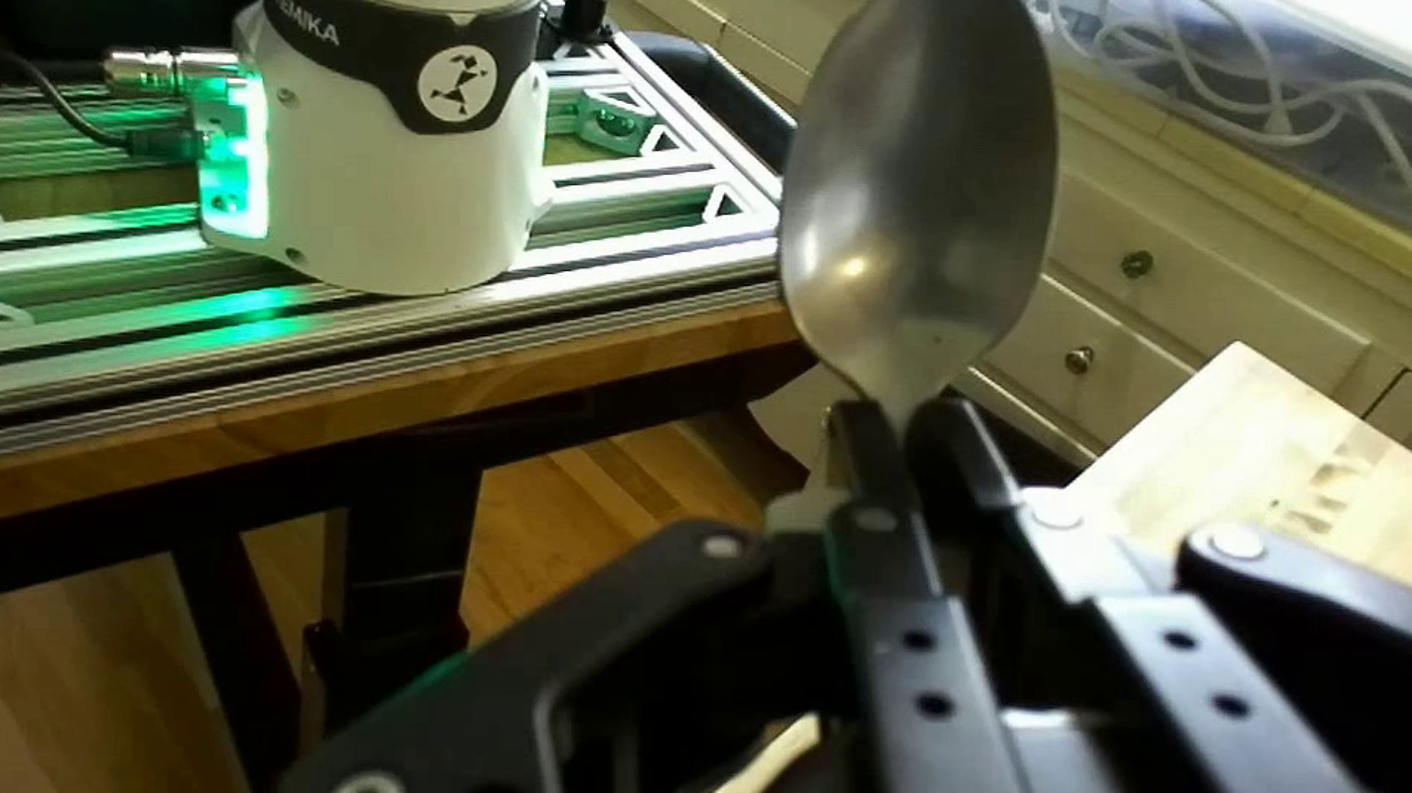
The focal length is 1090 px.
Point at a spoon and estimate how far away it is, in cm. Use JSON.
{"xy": [923, 157], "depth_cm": 16.5}
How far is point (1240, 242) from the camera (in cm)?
109.5
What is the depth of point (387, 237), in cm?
51.0
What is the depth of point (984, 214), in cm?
16.6
